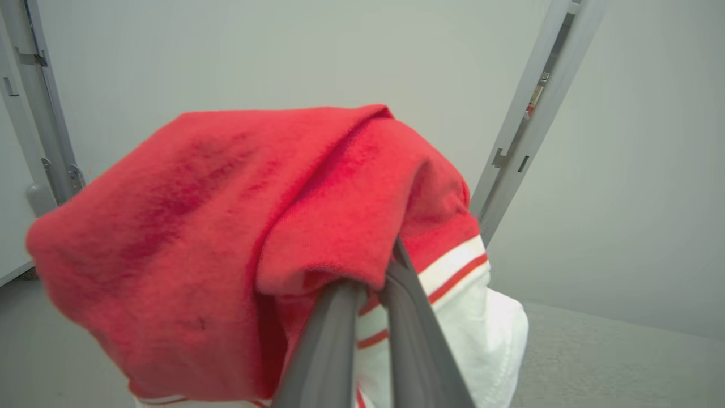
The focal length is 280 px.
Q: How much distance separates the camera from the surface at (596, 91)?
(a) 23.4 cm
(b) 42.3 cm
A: (b) 42.3 cm
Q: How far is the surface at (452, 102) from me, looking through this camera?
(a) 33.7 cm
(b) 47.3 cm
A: (b) 47.3 cm
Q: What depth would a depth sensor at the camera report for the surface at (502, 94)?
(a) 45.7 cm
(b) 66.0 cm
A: (a) 45.7 cm
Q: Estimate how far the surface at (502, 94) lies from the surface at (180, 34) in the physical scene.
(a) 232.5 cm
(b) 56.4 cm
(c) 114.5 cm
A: (b) 56.4 cm
